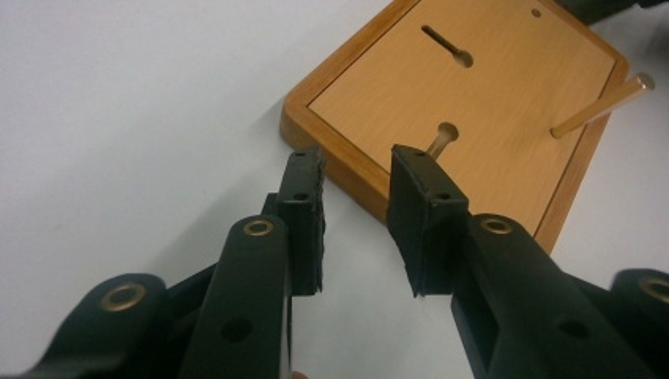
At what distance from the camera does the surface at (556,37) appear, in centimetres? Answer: 21.6 centimetres
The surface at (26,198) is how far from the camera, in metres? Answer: 0.121 metres
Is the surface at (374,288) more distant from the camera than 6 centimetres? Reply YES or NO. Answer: YES
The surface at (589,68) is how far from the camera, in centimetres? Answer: 21.3 centimetres
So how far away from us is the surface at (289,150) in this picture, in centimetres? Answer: 15.4 centimetres
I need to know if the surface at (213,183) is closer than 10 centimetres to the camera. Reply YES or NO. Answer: NO
